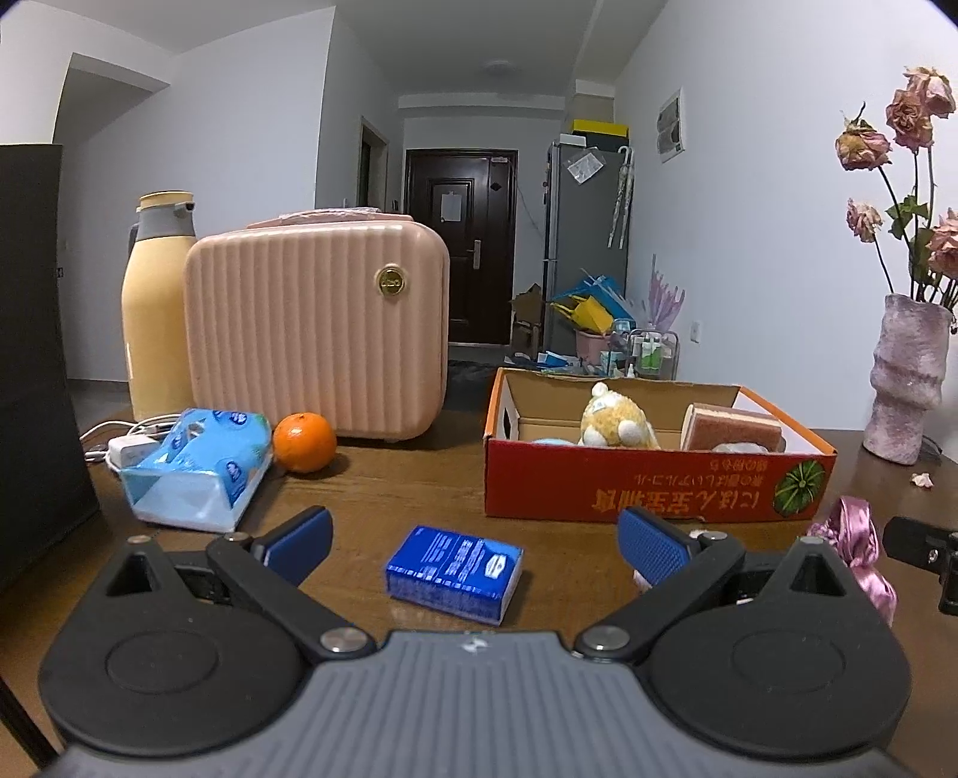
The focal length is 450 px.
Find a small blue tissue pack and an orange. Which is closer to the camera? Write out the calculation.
Small blue tissue pack: pixel (454, 573), depth: about 24.9 cm
Orange: pixel (304, 443), depth: about 39.1 cm
Depths: 24.9 < 39.1
Closer: small blue tissue pack
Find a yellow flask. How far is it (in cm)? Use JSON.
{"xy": [153, 312], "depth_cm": 44.5}
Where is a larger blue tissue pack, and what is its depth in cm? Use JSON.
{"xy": [198, 467], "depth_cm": 28.6}
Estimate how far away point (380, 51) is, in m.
2.728
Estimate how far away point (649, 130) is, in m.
2.166
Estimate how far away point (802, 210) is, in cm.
92.9
